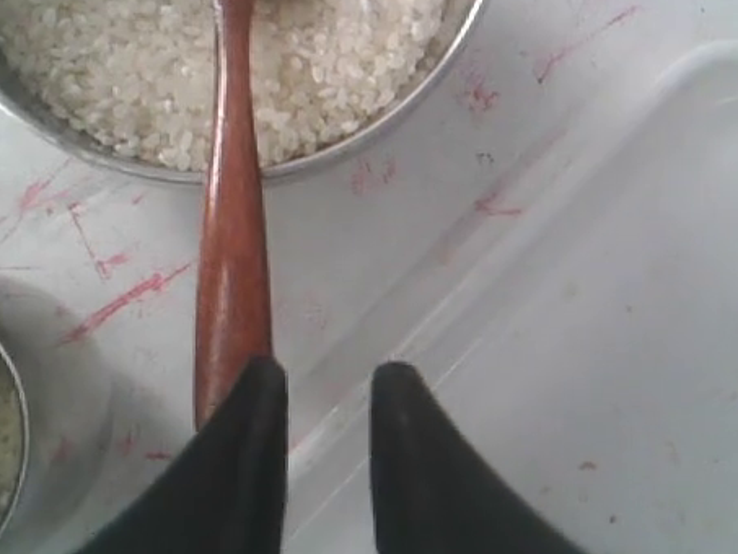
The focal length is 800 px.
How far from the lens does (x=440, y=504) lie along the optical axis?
8.3 cm

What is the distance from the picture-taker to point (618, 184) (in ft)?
0.816

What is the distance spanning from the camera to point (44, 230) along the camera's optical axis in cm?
23.0

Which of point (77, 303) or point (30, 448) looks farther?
point (77, 303)

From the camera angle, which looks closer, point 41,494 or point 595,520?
point 41,494

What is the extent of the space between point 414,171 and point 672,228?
7.9cm

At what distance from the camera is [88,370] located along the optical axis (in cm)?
22.2

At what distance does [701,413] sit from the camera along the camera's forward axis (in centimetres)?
24.3

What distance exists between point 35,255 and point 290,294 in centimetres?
7.5

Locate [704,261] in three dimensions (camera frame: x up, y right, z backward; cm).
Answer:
(0.5, 10.0, -24.9)

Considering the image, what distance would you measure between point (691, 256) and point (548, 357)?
0.054 m

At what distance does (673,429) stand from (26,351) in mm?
178

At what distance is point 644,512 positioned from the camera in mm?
238

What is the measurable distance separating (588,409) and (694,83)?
4.20 inches

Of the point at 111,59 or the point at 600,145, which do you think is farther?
the point at 600,145

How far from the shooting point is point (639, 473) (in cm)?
23.9

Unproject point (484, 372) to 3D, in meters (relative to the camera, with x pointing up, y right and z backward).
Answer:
(-0.028, 0.034, -0.238)

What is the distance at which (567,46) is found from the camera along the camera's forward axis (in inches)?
9.95

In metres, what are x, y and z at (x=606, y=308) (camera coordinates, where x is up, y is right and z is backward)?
(-0.009, 0.070, -0.244)

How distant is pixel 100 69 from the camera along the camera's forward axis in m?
0.190

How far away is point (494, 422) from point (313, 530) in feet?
0.197
